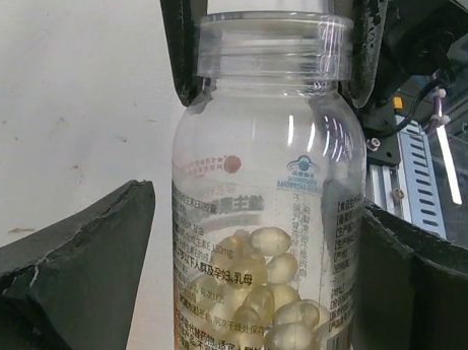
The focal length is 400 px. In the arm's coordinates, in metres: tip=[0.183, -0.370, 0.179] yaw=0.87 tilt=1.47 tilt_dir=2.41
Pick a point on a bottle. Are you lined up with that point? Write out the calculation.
Bottle: at (269, 143)
Going straight down, the gripper lands at: (169, 287)
Gap right in the picture: about -0.009 m, after correcting for the viewing angle (in raw pixels, the point is right of the landing spot)
Gap up in the picture: about -0.016 m, after correcting for the viewing angle (in raw pixels, the point is above the landing spot)
Picture right, in the arm's axes = (cos(yaw), sin(yaw)) = (cos(0.87), sin(0.87)) = (0.645, 0.764)
Picture up, in the arm's axes = (-sin(yaw), cos(yaw)) = (-0.764, 0.645)
Move = gap right * picture right + gap up * picture up = -0.009 * (0.645, 0.764) + (-0.016) * (-0.764, 0.645) = (0.006, -0.017) m
New position = tip + move = (0.183, -0.370) + (0.006, -0.017) = (0.189, -0.387) m
Distance to move = sqrt(0.006^2 + (-0.017)^2) = 0.018 m
Lined up (within 0.02 m)? 0.018 < 0.02, so yes
